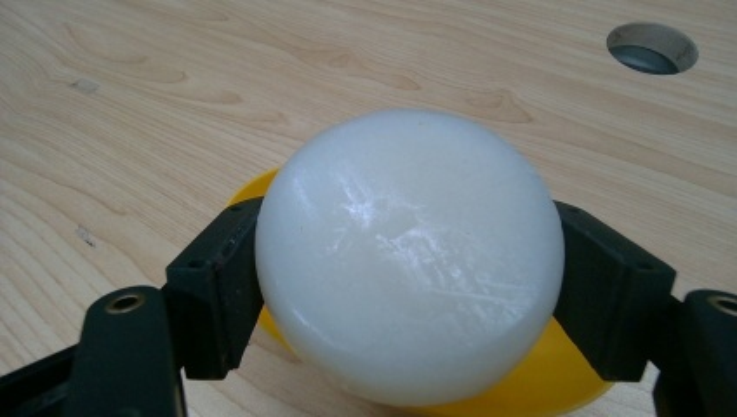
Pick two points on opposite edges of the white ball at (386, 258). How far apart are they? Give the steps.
Actual span: about 6.3 cm
Endpoints: (256, 258), (562, 258)
Span in the image = 562 - 256 = 306 px
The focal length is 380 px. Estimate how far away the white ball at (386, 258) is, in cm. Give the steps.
Distance from the camera = focal length * actual span / span in the image = 380 * 6.3 / 306 = 7.8 cm
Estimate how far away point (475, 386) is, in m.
0.068
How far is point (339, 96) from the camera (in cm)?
23.2
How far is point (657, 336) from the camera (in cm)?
6.9
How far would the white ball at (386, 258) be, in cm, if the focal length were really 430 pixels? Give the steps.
Distance from the camera = focal length * actual span / span in the image = 430 * 6.3 / 306 = 8.9 cm
